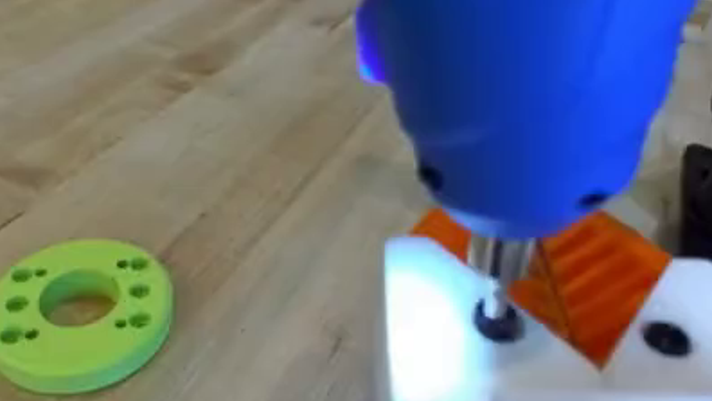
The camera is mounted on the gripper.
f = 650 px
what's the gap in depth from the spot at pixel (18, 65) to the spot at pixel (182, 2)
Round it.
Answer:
12 centimetres
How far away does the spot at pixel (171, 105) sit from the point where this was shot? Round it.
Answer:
50 centimetres
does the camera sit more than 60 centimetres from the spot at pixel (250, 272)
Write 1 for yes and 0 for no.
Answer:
0
